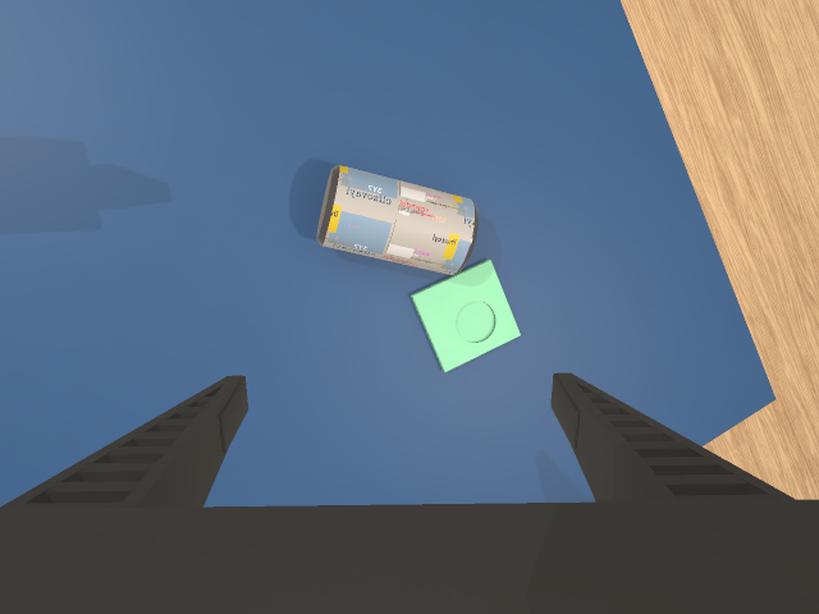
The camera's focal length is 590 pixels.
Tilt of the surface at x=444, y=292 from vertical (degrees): 90
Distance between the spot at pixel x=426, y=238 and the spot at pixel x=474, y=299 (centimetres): 9.8
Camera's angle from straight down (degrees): 14
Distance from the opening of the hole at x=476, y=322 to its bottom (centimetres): 0.4
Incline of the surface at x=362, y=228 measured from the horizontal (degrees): 25
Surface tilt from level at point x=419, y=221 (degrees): 2
